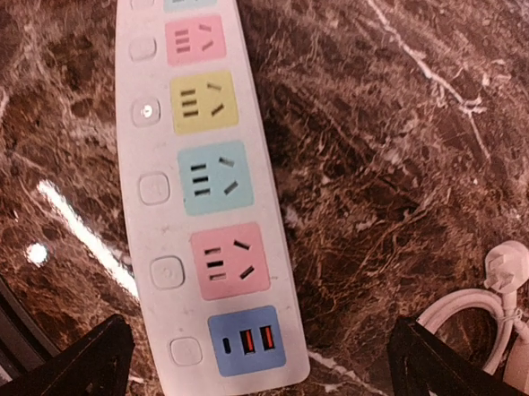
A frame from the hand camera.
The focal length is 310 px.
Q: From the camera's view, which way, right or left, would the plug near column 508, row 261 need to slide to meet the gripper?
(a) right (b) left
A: b
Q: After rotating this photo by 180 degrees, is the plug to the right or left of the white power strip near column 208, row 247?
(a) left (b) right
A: a
